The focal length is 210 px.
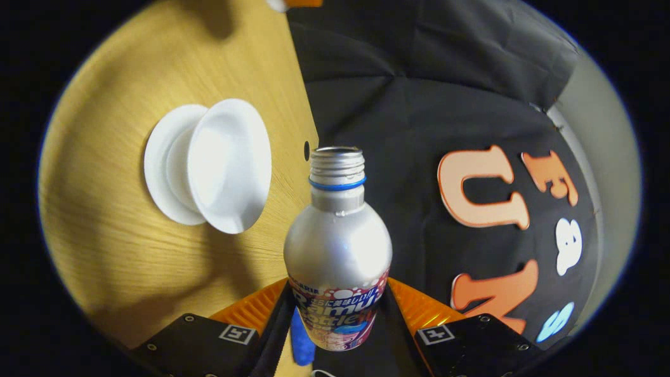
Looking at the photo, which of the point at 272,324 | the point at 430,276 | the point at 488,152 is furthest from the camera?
the point at 488,152

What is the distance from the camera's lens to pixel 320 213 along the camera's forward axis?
0.095m

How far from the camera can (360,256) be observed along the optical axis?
0.089m

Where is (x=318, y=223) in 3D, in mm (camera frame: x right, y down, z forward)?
(-8, 18, 93)

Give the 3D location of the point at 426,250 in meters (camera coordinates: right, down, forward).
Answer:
(0.217, 0.165, 0.427)

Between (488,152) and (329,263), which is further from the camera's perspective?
(488,152)

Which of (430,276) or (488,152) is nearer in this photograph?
(430,276)

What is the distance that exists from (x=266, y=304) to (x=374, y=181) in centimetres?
47.8

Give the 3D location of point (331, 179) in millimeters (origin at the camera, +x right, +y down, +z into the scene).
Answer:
(-1, -4, 87)

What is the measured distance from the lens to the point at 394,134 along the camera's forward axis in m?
0.608

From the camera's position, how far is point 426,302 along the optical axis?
0.310 feet

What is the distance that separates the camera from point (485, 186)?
467 millimetres

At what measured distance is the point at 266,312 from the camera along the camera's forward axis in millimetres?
89

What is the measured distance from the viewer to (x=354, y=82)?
0.725 metres

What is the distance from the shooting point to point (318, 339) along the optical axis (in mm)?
118

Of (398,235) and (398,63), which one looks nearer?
(398,235)

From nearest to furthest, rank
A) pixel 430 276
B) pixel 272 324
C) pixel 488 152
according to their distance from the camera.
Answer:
pixel 272 324 → pixel 430 276 → pixel 488 152

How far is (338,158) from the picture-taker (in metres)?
0.085

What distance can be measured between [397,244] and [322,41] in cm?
74.1

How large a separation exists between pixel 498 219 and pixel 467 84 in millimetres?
684

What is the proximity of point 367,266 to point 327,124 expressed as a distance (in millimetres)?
698

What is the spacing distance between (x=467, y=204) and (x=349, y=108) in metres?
0.553

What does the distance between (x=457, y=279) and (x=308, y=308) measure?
0.435 metres
